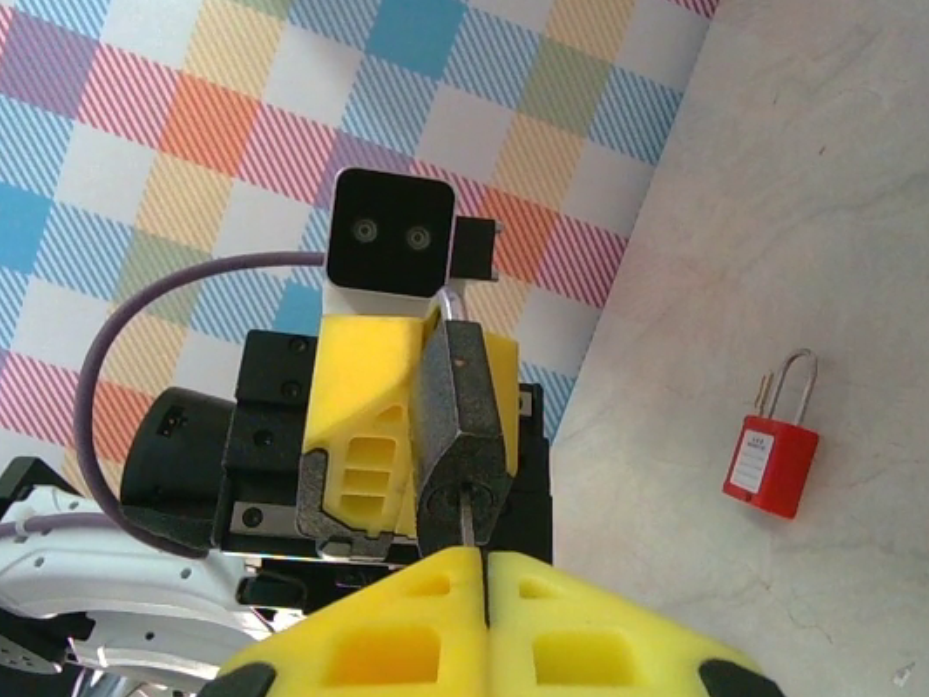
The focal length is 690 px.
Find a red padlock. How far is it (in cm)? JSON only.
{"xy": [774, 450], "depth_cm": 34.0}
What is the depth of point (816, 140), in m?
0.437
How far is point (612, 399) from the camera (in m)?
0.633
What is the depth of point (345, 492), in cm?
16.5
